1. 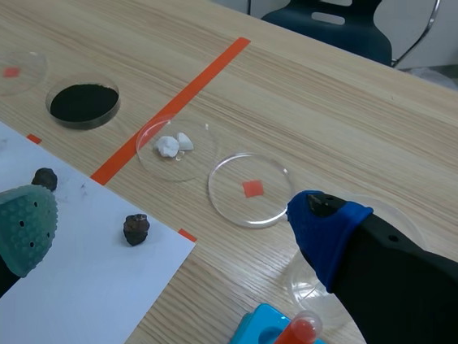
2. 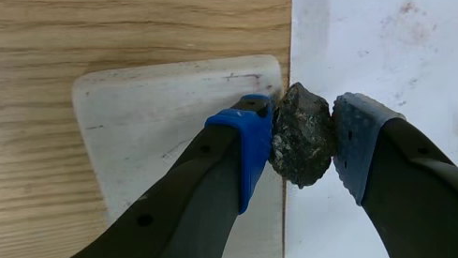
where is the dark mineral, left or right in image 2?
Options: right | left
right

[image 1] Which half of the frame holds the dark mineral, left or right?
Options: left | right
left

